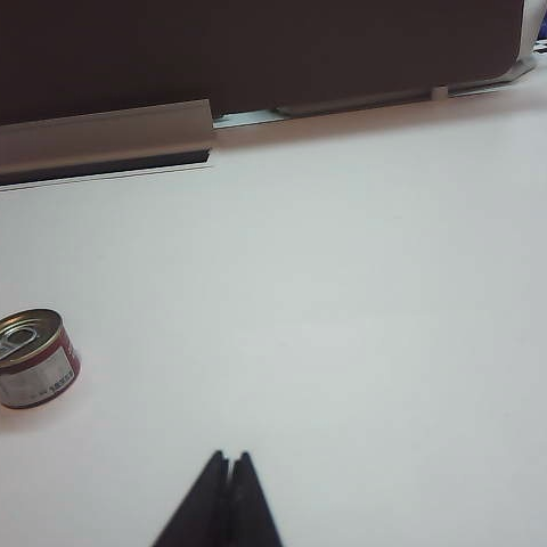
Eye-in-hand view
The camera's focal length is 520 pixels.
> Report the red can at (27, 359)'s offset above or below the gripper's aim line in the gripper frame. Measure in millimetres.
down: 121 mm
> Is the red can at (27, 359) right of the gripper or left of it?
left
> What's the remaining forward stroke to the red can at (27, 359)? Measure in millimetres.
167 mm
